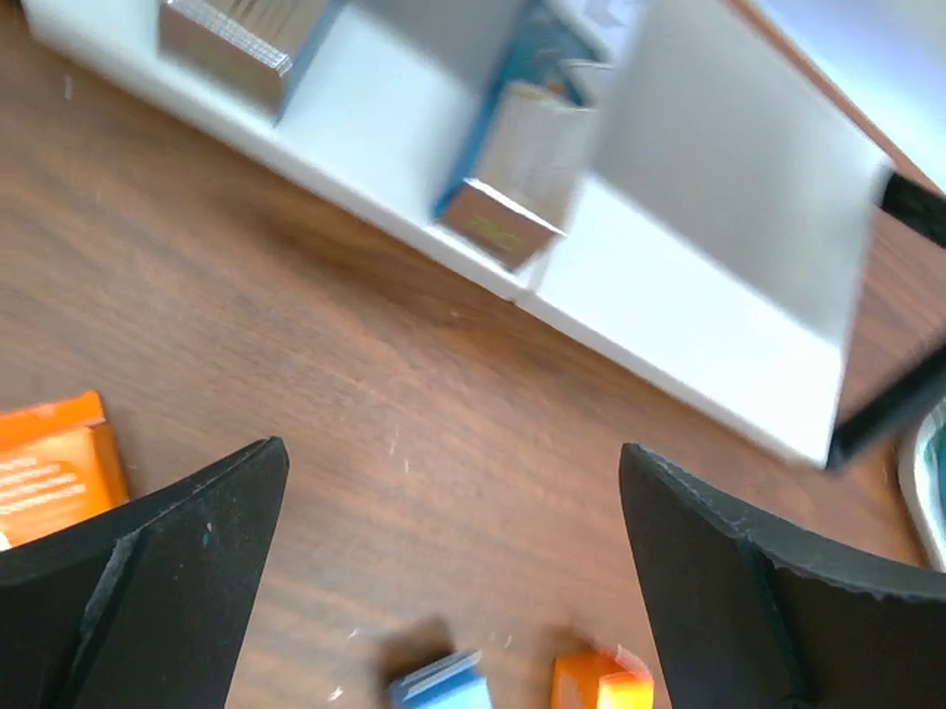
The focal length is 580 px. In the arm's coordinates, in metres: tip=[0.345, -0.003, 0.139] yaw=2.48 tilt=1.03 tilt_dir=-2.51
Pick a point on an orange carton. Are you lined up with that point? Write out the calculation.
Orange carton: at (593, 680)
Going straight down, the gripper lands at: (344, 445)
Error right in the picture ≈ 0.114 m
Error up in the picture ≈ -0.111 m
Picture right, in the arm's axes = (cos(yaw), sin(yaw)) = (cos(2.48), sin(2.48)) = (-0.789, 0.614)
Picture up, in the arm's axes = (-sin(yaw), cos(yaw)) = (-0.614, -0.789)
Move = error right · picture right + error up · picture up = 0.114 · (-0.789, 0.614) + (-0.111) · (-0.614, -0.789) = (-0.022, 0.158) m
Goal = tip + move = (0.345, -0.003) + (-0.022, 0.158) = (0.323, 0.155) m
Distance to move = √((-0.022)² + 0.158²) = 0.160 m
Lined up (within 0.02 m)? 0.160 ≥ 0.02, so no
